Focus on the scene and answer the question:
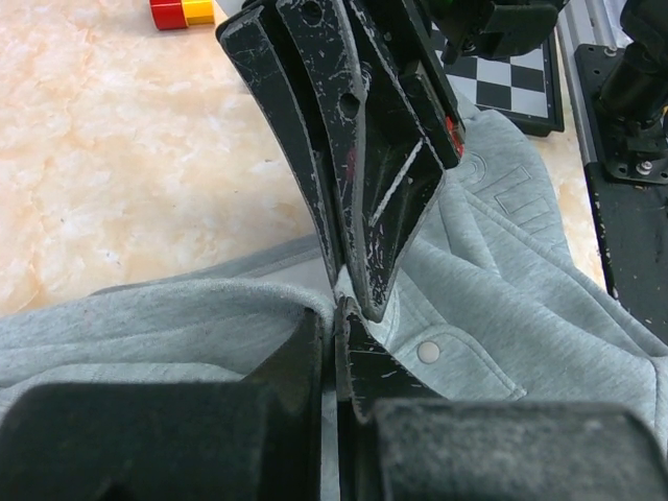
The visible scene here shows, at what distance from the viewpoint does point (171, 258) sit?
0.362 m

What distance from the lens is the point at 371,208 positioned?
0.585 ft

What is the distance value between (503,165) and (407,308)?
0.161 m

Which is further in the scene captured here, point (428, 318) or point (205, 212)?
point (205, 212)

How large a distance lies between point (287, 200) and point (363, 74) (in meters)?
0.235

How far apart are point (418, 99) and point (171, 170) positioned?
0.285 m

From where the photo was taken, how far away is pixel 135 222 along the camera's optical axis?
1.233ft

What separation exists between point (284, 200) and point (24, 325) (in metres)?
0.211

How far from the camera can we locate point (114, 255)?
0.360 m

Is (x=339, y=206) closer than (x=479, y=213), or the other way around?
(x=339, y=206)

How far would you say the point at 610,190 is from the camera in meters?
0.422

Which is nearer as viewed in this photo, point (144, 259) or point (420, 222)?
point (420, 222)

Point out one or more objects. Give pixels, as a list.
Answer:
- jacket [531, 283]

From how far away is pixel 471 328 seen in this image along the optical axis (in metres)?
0.306

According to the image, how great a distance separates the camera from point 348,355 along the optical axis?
0.096m

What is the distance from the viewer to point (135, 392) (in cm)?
3.5

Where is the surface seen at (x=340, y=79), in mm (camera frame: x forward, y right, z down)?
(159, 2, -60)

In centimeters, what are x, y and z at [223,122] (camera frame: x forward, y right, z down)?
(43.6, -10.7, -12.4)
